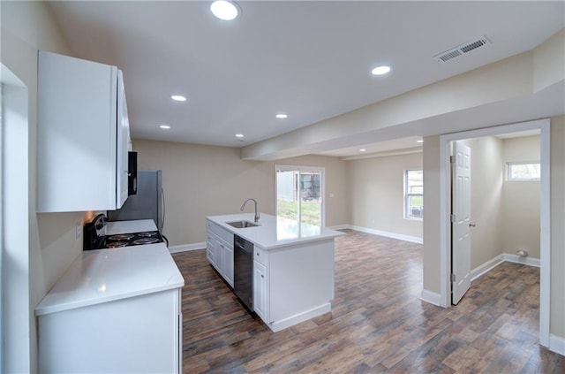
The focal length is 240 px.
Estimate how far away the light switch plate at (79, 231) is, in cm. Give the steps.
Edges: (79, 222), (78, 238)
Physical span ≈ 13.7 cm
Apparent span = √((79 − 78)² + (238 − 222)²) = 16 px
Distance from the camera = focal length × physical span ÷ apparent span = 240 × 13.7 ÷ 16 = 205.5 cm
